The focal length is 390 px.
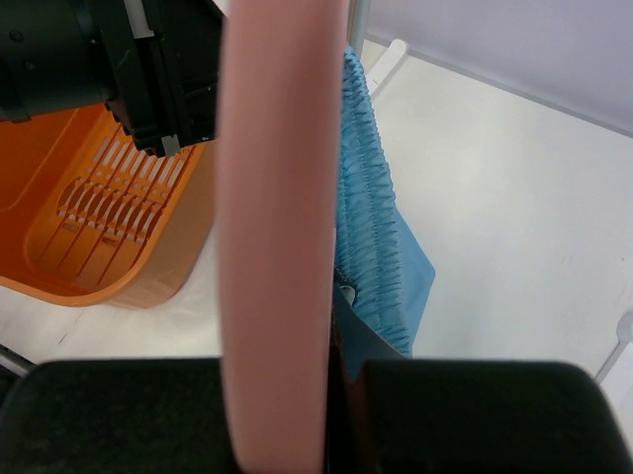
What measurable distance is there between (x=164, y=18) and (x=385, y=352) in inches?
5.75

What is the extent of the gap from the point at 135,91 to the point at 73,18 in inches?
1.16

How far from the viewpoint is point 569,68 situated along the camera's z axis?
23.17 inches

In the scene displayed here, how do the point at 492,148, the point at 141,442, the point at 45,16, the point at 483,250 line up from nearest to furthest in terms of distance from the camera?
1. the point at 141,442
2. the point at 45,16
3. the point at 483,250
4. the point at 492,148

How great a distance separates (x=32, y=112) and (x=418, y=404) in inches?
7.12

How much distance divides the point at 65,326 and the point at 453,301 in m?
0.53

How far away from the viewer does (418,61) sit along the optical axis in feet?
2.20

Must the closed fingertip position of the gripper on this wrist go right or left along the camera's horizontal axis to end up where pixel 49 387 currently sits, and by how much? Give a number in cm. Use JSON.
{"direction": "left", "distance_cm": 2.1}

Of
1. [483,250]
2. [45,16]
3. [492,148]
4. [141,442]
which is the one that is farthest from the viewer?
[492,148]

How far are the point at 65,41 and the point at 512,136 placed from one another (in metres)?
0.64

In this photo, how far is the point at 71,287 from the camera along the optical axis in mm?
511

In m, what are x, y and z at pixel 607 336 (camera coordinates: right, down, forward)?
(0.388, 0.129, 0.517)

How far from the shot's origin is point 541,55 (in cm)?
59.1

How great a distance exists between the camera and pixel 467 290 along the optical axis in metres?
0.54

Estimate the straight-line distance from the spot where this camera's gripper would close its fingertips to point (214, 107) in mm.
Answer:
99

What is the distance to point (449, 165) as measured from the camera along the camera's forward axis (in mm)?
602

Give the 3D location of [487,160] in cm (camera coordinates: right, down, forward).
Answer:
(26.2, -12.7, 60.6)

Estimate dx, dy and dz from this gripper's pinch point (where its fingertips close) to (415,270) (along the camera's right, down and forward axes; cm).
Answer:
(13.6, 2.1, 39.6)

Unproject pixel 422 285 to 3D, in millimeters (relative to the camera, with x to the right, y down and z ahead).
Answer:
(142, 62, 538)

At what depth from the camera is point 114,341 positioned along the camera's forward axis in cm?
51.6

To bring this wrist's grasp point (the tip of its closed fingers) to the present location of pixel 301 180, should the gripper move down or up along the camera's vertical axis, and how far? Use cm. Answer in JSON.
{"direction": "up", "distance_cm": 2.8}

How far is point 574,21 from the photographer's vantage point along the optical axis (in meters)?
0.53

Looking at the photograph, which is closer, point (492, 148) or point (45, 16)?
point (45, 16)

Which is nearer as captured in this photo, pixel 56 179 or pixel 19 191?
pixel 19 191

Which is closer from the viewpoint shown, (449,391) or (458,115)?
(449,391)

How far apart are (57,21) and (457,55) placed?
66.4cm

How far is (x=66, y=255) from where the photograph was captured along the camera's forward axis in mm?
535
